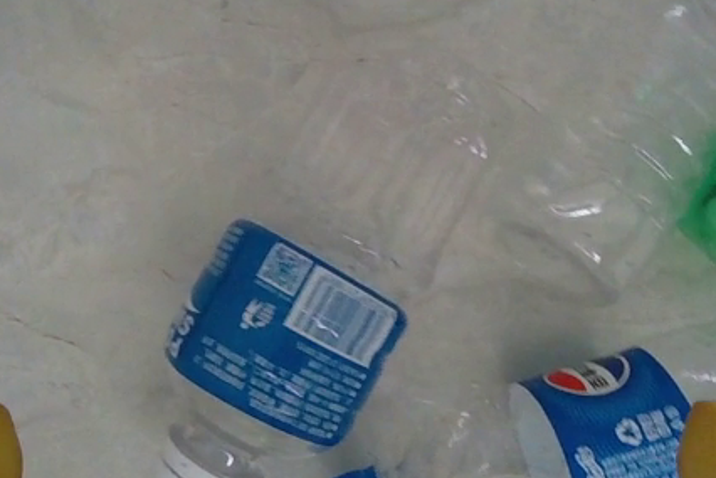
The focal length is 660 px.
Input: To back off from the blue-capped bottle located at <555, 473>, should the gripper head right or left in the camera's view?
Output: Left.
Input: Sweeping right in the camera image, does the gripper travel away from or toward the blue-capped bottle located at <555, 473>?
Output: Toward.
